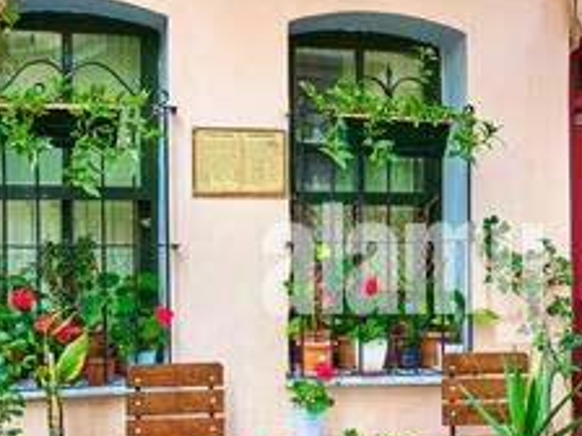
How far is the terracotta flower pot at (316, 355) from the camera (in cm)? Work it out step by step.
Opposite edges: (309, 332), (309, 375)
Actual size ~ 30.4 cm
Size in pixels = 375 - 332 = 43 px
Focal length ~ 1200 px
Distance = focal length * actual size / size in pixels = 1200 * 30.4 / 43 = 848.4 cm
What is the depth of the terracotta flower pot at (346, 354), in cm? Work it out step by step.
Opposite edges: (346, 336), (346, 371)
Actual size ~ 25.2 cm
Size in pixels = 371 - 336 = 35 px
Distance = focal length * actual size / size in pixels = 1200 * 25.2 / 35 = 864.0 cm
